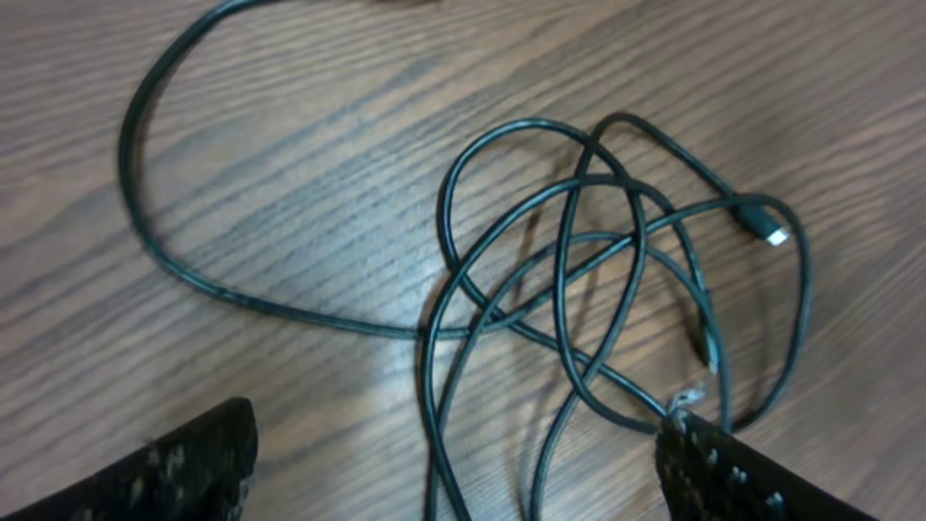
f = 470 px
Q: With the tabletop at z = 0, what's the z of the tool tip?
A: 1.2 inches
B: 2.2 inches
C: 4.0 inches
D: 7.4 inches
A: C
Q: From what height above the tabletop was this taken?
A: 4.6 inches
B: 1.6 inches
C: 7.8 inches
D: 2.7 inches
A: C
